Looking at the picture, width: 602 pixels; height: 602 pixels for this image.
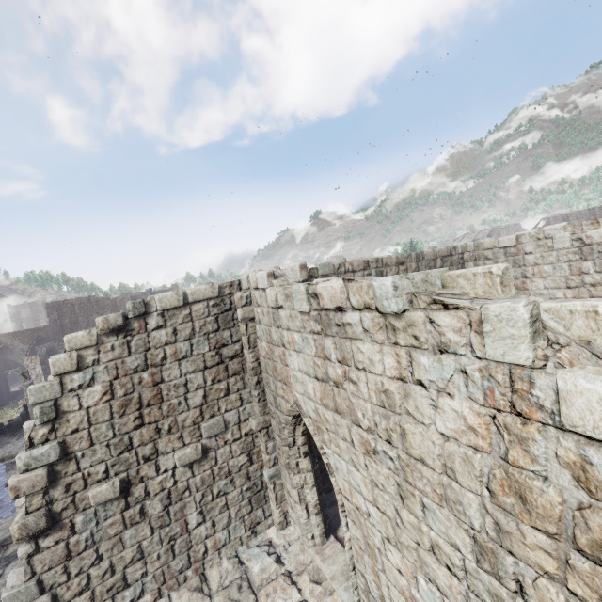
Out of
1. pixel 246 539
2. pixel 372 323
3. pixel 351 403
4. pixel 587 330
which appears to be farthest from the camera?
pixel 246 539

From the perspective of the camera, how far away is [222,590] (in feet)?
22.6

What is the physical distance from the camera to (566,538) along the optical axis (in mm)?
2131

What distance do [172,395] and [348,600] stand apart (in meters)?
5.62

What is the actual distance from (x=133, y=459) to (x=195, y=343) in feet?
9.38

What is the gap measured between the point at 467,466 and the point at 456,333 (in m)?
1.24

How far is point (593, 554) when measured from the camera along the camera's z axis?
6.58 ft

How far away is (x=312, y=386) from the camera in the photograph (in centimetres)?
530

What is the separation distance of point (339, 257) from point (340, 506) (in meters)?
6.52

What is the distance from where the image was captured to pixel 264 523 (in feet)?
27.1

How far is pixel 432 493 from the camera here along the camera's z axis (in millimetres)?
3244

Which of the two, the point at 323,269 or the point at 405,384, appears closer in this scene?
the point at 405,384

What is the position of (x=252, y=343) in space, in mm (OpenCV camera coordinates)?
(-1225, 1082, 7609)

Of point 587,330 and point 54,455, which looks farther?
point 54,455

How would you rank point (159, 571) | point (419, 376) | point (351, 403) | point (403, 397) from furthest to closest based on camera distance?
point (159, 571) → point (351, 403) → point (403, 397) → point (419, 376)

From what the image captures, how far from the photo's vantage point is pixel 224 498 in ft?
25.5

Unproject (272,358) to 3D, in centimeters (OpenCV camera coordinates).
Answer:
(-66, 133, 690)

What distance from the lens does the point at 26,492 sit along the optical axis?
19.3ft

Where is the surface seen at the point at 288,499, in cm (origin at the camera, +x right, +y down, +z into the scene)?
(-34, 526, 796)

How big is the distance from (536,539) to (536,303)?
1.84 meters

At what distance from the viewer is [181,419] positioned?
7219 millimetres

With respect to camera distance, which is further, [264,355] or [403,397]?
[264,355]

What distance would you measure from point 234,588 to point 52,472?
15.6 feet
